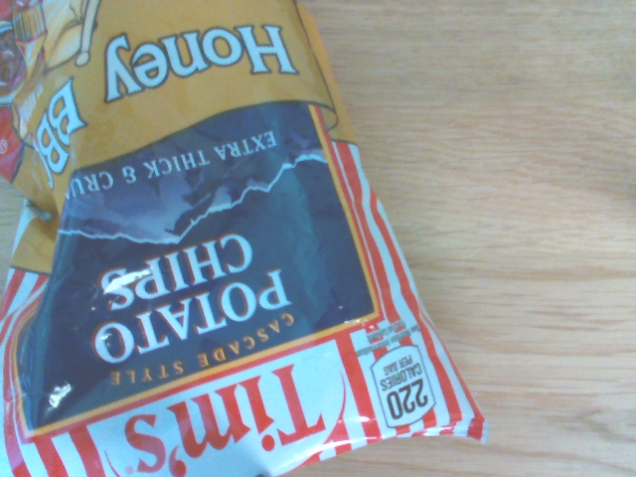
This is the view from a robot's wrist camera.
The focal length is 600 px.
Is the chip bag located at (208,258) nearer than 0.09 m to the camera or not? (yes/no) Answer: No
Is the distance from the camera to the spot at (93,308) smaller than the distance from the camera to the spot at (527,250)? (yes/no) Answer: Yes
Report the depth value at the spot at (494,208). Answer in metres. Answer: 0.201 m
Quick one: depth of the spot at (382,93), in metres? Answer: 0.202 m
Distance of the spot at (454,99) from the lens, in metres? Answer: 0.202 m
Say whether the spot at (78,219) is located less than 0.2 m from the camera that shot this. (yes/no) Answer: Yes
